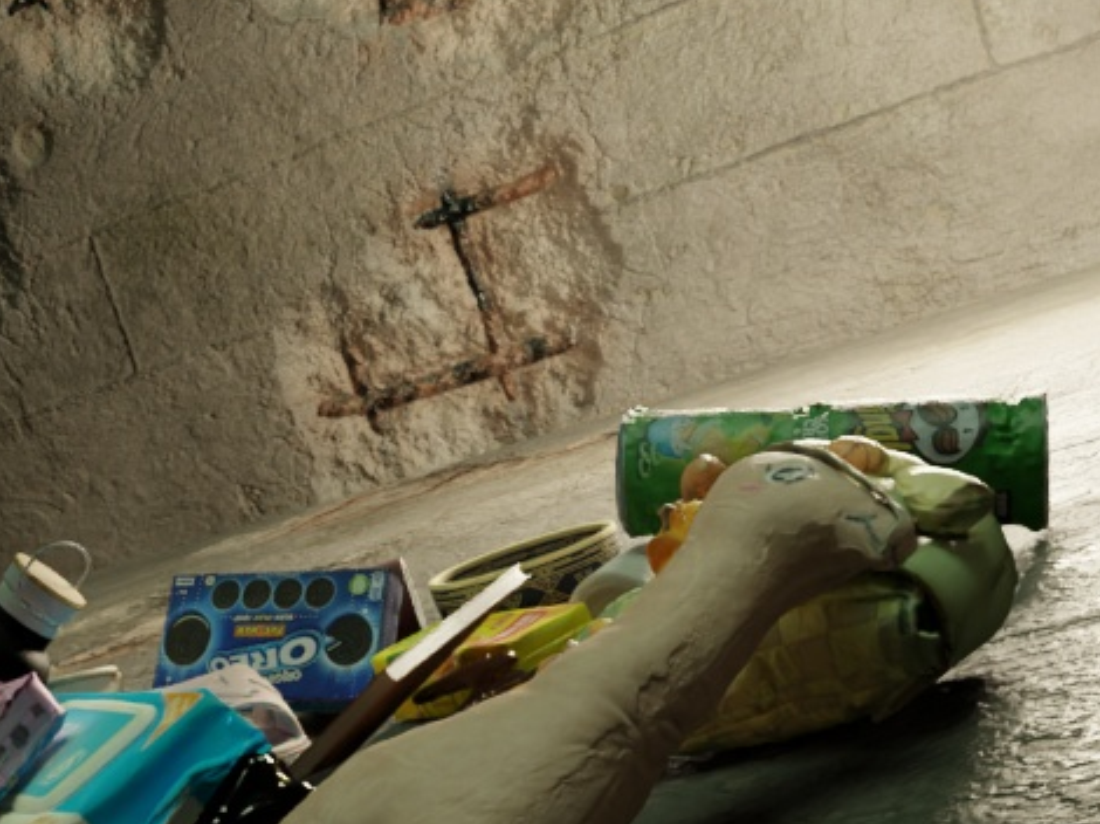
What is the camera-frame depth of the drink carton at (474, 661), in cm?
114.5
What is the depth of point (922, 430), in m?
1.094
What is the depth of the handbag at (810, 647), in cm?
86.1
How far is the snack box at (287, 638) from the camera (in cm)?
126.7
